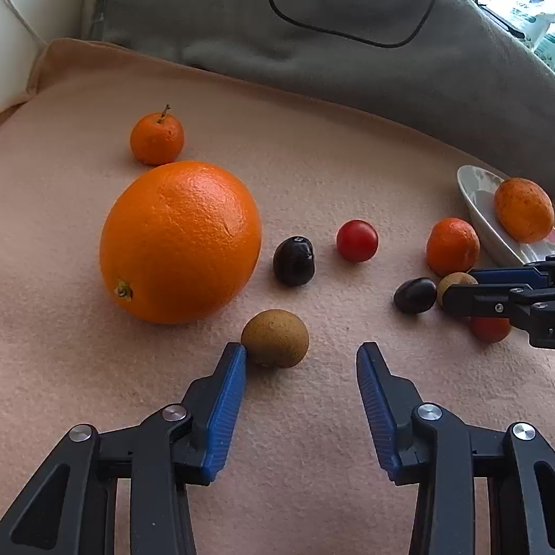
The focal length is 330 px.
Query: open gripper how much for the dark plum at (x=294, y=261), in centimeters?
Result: Approximately 2.1 centimeters.
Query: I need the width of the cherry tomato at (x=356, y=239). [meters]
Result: It's about 0.025 meters across.
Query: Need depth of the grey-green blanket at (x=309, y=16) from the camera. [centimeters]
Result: About 24.1 centimeters.
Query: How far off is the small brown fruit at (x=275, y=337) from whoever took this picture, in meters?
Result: Approximately 0.122 meters.
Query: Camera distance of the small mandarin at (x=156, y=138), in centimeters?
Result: Looks like 17.9 centimeters.
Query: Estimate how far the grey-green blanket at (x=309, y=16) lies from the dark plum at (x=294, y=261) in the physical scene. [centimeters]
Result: 24.8 centimeters
